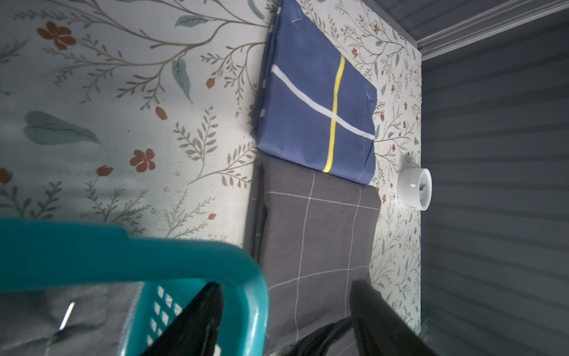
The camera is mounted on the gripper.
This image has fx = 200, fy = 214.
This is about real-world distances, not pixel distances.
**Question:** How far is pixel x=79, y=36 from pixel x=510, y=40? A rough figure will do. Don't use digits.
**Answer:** Seven hundred twenty-three millimetres

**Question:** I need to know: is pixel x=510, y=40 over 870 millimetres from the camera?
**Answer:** Nope

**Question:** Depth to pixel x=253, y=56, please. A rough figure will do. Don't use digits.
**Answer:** Two hundred one millimetres

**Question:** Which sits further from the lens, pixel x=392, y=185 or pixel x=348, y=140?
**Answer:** Pixel x=392, y=185

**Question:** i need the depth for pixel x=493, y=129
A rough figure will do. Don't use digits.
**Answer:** Four hundred sixty-two millimetres

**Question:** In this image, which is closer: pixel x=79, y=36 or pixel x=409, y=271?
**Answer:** Pixel x=79, y=36

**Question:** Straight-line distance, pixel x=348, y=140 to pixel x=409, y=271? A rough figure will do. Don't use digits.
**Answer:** Four hundred eight millimetres

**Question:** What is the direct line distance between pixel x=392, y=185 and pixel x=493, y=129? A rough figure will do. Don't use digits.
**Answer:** Two hundred ninety-one millimetres

